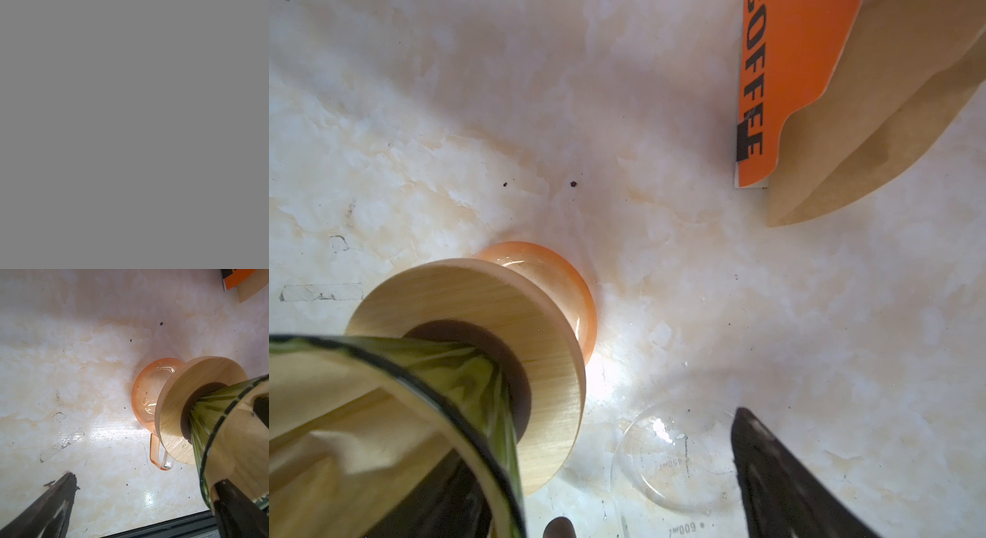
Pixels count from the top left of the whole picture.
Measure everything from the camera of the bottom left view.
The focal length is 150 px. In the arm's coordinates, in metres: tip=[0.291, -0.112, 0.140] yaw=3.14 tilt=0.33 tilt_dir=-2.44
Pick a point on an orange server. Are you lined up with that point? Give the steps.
Orange server: at (146, 390)
Going straight down, the gripper lands at: (115, 410)
Error right in the image ~ 0.047 m
Error up in the image ~ 0.026 m
Image right, in the arm's axes = (cos(yaw), sin(yaw)) = (cos(3.14), sin(3.14)) = (-1.000, 0.002)
Image up, in the arm's axes = (-sin(yaw), cos(yaw)) = (-0.002, -1.000)
Move = error right * image right + error up * image up = 0.047 * (-1.000, 0.002) + 0.026 * (-0.002, -1.000) = (-0.047, -0.026) m
Target = tip + move = (0.291, -0.112) + (-0.047, -0.026) = (0.244, -0.138) m
Distance to move = sqrt((-0.047)**2 + (-0.026)**2) = 0.054 m
Lined up (within 0.02 m)? 0.054 >= 0.02, so no
